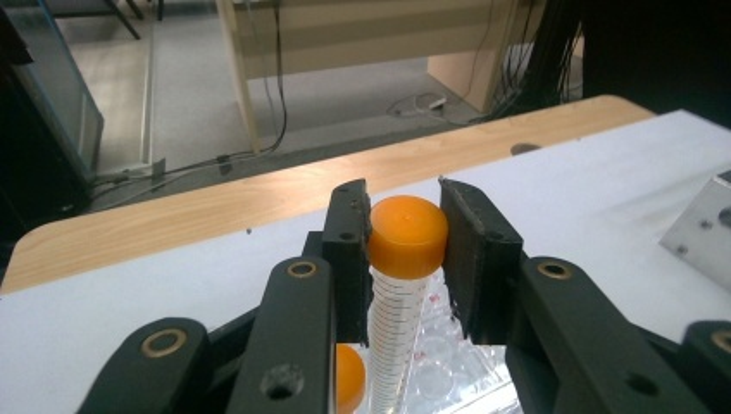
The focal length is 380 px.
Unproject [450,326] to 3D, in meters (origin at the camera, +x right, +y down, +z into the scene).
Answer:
(0.058, 0.081, 0.254)

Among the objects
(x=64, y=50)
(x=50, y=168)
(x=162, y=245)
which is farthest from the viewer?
(x=64, y=50)

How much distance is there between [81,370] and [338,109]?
1.816 meters

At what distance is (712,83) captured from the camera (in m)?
0.969

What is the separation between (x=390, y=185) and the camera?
16.25 inches

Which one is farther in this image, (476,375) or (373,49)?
(373,49)

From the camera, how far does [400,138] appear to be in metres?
1.735

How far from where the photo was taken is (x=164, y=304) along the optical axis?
0.890 ft

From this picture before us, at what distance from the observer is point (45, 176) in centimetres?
109.3

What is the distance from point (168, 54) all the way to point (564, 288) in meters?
2.951

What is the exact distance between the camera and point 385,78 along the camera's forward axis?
2258 mm

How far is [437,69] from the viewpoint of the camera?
2.208m

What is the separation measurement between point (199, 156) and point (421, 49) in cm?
104.4

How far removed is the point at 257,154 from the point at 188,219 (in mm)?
1304

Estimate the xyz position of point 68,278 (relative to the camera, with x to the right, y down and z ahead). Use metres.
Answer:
(-0.229, 0.055, 0.287)

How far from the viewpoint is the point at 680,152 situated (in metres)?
0.436

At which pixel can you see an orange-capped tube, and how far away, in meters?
(402, 259), 0.093 meters

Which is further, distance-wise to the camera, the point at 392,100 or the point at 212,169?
the point at 392,100
